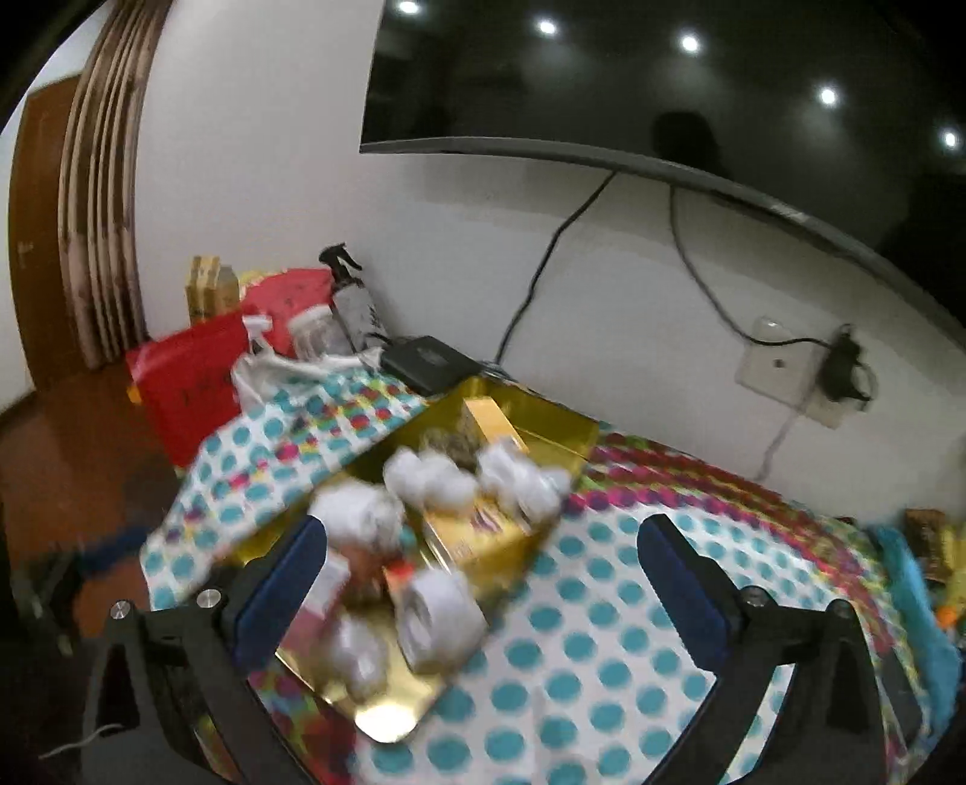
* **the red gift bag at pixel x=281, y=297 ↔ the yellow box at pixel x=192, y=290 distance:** 6.2 inches
